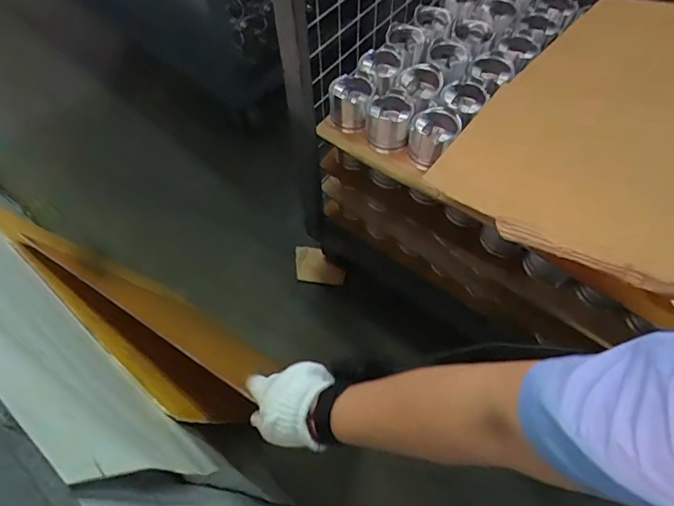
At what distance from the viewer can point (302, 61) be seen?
0.803 meters

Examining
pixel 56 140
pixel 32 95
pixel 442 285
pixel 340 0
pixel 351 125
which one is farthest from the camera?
pixel 32 95

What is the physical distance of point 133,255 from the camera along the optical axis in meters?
1.481

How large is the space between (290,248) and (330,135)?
1.778 feet

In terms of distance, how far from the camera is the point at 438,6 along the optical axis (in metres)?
1.119

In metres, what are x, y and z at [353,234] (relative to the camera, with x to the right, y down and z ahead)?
(0.041, -0.048, 1.183)

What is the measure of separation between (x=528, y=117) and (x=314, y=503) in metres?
0.973

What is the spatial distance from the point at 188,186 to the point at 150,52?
1.523ft

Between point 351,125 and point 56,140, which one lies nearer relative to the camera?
point 351,125

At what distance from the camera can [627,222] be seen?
129.5 cm

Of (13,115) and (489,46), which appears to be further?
(13,115)

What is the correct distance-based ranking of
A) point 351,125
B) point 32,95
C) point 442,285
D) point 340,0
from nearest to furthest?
point 340,0 → point 351,125 → point 442,285 → point 32,95

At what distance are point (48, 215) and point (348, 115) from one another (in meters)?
1.071

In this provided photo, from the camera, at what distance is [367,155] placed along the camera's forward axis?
946 mm

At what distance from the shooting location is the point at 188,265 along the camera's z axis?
1.494 m

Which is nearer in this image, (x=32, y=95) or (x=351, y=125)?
(x=351, y=125)

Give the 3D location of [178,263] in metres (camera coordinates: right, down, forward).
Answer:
(-0.502, 0.035, 1.490)

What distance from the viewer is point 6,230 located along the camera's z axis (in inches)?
27.44

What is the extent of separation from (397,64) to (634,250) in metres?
0.854

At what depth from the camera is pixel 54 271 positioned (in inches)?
27.29

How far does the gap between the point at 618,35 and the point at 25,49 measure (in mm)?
1697

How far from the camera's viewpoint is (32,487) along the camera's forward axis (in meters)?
0.158

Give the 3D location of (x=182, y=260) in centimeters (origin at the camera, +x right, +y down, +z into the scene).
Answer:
(-49.1, 2.4, 148.8)
